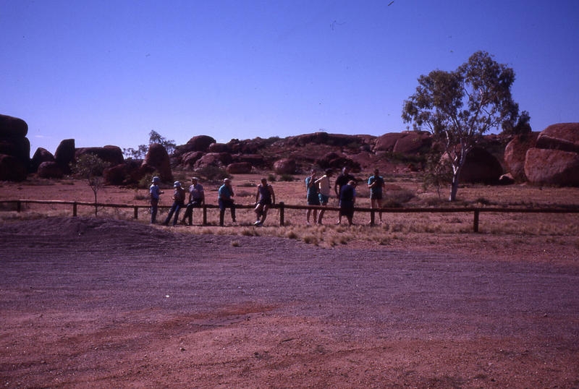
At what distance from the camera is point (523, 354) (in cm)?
425

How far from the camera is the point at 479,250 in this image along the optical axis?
10.1 metres

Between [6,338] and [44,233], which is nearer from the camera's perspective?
[6,338]

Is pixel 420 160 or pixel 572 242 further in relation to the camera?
pixel 420 160

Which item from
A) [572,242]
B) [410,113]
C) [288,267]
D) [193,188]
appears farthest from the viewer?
[410,113]

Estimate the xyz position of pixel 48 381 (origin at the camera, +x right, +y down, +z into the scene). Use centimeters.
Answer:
(-203, 158, 374)

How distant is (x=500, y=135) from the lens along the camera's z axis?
26.3 meters

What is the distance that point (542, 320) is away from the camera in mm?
5184

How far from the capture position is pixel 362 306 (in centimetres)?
572

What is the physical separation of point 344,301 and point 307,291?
0.75 m

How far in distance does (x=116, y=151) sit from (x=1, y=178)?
1215 centimetres

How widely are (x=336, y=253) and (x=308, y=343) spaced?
5223mm

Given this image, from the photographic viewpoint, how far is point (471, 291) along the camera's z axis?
21.2ft

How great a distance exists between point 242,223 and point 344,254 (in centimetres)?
633

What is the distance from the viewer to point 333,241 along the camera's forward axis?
10.9 meters

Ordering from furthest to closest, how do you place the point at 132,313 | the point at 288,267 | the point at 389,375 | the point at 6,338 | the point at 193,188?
the point at 193,188 > the point at 288,267 > the point at 132,313 > the point at 6,338 > the point at 389,375

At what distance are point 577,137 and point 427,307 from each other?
3324cm

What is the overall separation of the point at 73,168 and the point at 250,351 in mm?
24201

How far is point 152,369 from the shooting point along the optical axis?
3969mm

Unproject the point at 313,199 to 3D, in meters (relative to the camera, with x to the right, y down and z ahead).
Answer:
(0.80, 0.18, 14.97)

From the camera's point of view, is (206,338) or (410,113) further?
(410,113)

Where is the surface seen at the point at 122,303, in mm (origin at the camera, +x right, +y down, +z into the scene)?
(-2192, 1431, 5812)

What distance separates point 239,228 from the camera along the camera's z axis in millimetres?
13672
